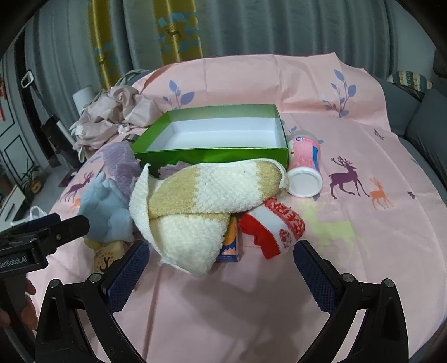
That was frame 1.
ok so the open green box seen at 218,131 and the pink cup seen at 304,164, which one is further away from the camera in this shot The open green box is deeper.
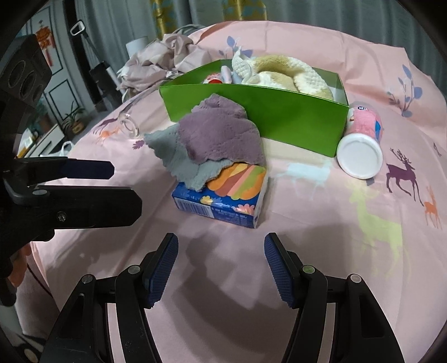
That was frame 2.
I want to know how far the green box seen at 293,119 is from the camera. Roughly 17.1 centimeters from the viewpoint.
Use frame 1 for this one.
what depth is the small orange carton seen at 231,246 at Maybe 17.3 centimeters.
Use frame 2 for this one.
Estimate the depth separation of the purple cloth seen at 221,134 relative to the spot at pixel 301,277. About 8.5 centimeters.
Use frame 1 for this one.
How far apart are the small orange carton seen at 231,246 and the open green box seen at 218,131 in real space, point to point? Somewhere around 31.9 centimeters.
